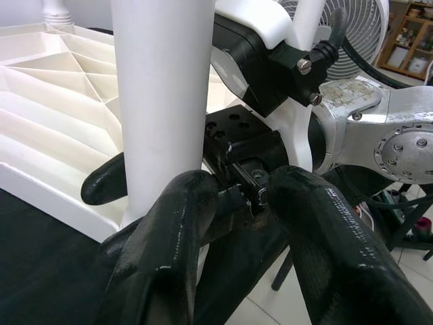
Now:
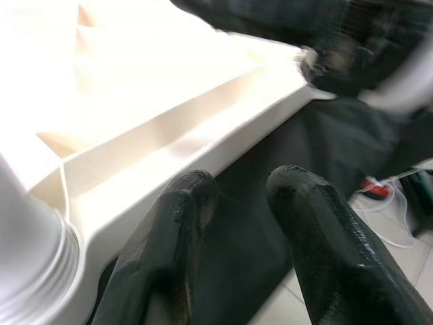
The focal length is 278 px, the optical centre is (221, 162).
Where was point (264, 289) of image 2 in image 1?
[235, 273]
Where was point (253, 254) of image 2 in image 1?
[225, 248]
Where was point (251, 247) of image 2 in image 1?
[223, 243]
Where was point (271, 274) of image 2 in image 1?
[240, 261]
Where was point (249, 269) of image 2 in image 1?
[223, 259]
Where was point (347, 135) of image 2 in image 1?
hidden
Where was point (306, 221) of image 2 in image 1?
on the gripper
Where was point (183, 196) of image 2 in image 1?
on the gripper
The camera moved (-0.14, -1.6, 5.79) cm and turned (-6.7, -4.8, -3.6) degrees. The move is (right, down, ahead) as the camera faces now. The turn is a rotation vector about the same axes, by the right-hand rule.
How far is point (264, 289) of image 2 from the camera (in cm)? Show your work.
In image 1: (235, 273)
Lens distortion: small
Corrected for the turn = (235, 273) rotated by (6.7, 4.8, 3.6) degrees = (252, 239)
Shift in y = 239 - 289 = -50 px
Pixels from centre = 239 - 162 = 77 px
Depth = (focal length × move down - pixels from centre × move ahead) / shift = (278 × (-1.6) - 77 × 5.79) / (-50) = (-444.8 - 445.83) / (-50) = -890.63 / (-50) = 17.8 cm
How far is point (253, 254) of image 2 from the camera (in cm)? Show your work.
In image 1: (225, 248)
Lens distortion: small
Corrected for the turn = (225, 248) rotated by (6.7, 4.8, 3.6) degrees = (244, 215)
Shift in y = 215 - 254 = -39 px
Pixels from centre = 215 - 162 = 53 px
Depth = (focal length × move down - pixels from centre × move ahead) / shift = (278 × (-1.6) - 53 × 5.79) / (-39) = (-444.8 - 306.87) / (-39) = -751.67 / (-39) = 19.3 cm
